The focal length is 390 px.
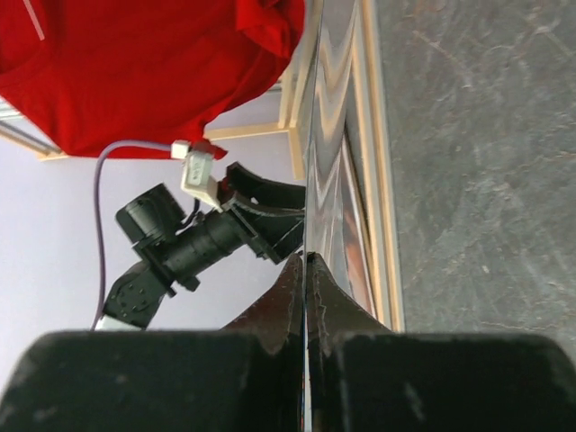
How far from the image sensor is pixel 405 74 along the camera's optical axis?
0.965 feet

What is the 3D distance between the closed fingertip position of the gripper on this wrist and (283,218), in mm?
300

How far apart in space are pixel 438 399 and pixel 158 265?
1.600ft

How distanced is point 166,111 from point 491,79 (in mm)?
472

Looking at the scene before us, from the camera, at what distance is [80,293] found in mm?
887

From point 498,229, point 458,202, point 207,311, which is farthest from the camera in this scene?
point 207,311

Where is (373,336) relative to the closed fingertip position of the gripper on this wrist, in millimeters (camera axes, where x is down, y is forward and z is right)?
(-7, -116, 0)

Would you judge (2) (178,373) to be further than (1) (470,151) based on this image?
No

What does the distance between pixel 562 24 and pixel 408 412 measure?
0.179m

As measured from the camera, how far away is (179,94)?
0.555 m

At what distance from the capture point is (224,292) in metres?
0.909

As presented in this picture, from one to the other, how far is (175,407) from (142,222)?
0.469m

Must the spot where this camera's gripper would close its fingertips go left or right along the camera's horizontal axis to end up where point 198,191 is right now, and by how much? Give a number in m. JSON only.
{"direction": "left", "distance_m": 0.103}

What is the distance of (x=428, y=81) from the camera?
0.259 m

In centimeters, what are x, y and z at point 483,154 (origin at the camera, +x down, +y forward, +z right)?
(-3.4, 21.0, 10.9)

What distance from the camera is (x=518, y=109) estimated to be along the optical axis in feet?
0.581

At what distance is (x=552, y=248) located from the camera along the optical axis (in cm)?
16.9

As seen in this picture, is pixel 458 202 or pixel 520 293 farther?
pixel 458 202

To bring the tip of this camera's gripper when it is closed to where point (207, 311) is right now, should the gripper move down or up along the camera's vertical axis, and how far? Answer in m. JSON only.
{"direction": "down", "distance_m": 0.202}

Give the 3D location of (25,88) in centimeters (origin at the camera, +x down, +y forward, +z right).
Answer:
(-16.2, 51.2, -33.3)

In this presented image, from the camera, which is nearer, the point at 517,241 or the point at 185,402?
the point at 185,402

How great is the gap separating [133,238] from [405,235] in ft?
1.051

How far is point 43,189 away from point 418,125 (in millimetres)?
906

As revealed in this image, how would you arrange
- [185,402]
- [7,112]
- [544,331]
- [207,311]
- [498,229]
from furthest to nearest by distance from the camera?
1. [207,311]
2. [7,112]
3. [498,229]
4. [544,331]
5. [185,402]

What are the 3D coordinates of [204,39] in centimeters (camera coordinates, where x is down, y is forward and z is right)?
(-23.6, 52.5, -11.0)

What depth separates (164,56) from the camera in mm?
526

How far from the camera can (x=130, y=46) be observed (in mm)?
508
